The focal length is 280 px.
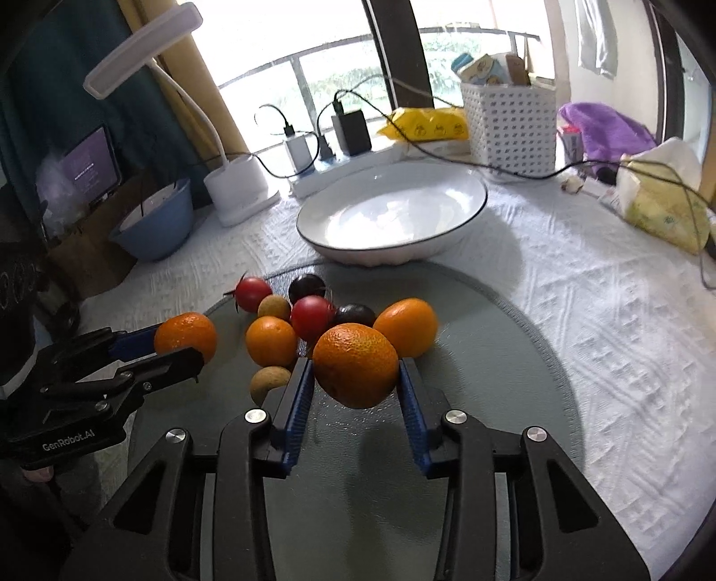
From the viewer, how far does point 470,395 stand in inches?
5.06

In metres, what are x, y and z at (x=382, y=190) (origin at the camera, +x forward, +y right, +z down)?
(0.300, 0.033, -0.117)

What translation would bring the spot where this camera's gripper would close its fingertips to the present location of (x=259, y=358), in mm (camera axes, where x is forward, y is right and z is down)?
(27, -58, 4)

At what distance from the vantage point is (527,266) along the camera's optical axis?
0.583ft

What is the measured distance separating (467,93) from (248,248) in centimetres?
31.9

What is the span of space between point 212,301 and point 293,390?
0.654 ft

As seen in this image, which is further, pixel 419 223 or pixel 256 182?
pixel 256 182

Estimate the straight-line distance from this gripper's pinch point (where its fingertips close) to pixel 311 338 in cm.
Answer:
4.6

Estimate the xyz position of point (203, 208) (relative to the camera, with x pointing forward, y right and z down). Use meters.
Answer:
(0.468, -0.295, -0.165)

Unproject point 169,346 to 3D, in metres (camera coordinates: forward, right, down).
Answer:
(0.135, -0.109, 0.032)

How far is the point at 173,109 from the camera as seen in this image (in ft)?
1.001

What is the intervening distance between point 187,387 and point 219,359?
0.037m

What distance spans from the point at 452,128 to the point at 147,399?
0.481 meters

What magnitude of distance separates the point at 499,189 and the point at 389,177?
12.7cm

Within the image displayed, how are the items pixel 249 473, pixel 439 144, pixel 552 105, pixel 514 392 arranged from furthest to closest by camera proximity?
pixel 439 144 → pixel 552 105 → pixel 514 392 → pixel 249 473

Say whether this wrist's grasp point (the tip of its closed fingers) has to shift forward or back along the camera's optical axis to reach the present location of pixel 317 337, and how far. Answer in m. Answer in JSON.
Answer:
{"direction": "forward", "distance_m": 0.035}

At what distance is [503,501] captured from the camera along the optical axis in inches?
3.36

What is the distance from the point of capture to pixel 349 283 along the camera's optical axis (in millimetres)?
214

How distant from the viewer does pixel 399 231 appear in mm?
235

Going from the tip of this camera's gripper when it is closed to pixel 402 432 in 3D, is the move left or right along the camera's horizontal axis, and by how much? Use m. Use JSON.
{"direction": "right", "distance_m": 0.024}

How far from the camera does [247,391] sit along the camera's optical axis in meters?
0.166

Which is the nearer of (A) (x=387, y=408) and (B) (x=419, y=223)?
(A) (x=387, y=408)

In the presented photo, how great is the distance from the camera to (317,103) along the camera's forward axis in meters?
1.536

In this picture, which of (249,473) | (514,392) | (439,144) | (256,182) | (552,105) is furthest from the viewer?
(256,182)

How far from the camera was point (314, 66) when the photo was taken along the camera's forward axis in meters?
1.320

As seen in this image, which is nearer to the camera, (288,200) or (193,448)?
(193,448)

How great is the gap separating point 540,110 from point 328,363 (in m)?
0.317
